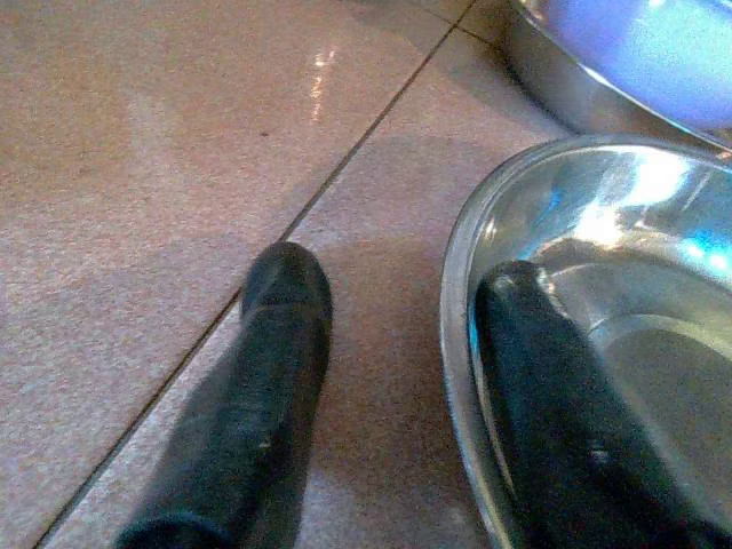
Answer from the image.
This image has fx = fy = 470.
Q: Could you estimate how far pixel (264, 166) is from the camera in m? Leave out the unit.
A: 0.142
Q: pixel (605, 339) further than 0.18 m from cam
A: No
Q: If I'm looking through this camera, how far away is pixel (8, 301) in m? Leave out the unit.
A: 0.097
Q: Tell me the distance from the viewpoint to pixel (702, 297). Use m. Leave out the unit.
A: 0.152
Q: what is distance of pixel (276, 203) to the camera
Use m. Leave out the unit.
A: 0.135
